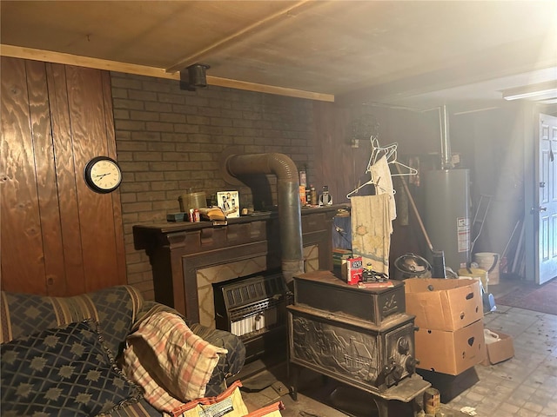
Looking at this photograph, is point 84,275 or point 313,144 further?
point 313,144

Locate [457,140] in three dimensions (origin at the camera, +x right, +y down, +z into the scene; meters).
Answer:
(2.52, -0.96, 5.71)

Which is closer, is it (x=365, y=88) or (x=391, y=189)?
(x=391, y=189)

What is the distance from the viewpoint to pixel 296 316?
103 inches

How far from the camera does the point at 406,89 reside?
140 inches

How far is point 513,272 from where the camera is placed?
5.38 metres

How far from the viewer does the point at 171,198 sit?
3.00 m

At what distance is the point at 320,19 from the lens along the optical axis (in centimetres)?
214

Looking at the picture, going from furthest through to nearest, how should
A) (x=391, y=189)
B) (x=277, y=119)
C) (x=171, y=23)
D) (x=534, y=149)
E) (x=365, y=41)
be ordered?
(x=534, y=149)
(x=277, y=119)
(x=391, y=189)
(x=365, y=41)
(x=171, y=23)

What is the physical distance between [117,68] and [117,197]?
0.87m

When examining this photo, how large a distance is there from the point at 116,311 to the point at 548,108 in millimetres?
5903

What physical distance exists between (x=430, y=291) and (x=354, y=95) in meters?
2.07

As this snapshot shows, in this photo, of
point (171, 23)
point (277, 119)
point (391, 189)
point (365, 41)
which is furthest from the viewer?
point (277, 119)

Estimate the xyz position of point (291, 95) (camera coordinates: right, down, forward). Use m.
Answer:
(0.12, -1.04, 3.76)

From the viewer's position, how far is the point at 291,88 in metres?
3.71

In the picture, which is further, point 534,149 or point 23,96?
point 534,149

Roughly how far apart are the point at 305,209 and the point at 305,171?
0.54 m

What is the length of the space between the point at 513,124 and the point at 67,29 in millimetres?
5241

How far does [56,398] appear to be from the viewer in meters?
1.80

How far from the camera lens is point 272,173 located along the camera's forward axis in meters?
3.01

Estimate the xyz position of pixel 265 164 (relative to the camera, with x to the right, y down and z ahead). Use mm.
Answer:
(-94, -326, 3014)

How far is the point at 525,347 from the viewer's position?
10.9 ft

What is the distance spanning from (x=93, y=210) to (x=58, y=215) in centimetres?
21
